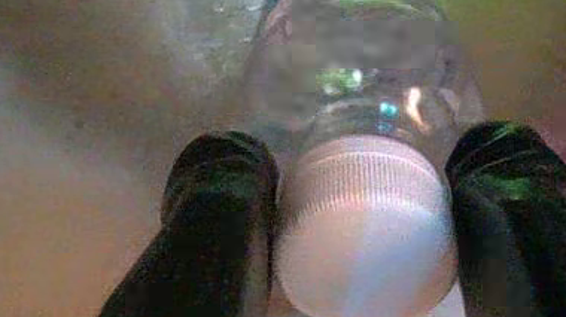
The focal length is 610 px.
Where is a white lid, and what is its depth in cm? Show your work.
Location: (364, 244)
Opposite edges: (282, 229), (452, 229)
Size in pixels = 452 - 282 = 170 px
Actual size ≈ 2.5 cm
Depth = focal length · actual size / size in pixels = 610 · 2.5 / 170 = 9.0 cm
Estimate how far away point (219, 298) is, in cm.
6.3
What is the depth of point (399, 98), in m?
0.115
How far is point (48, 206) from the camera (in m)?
0.161
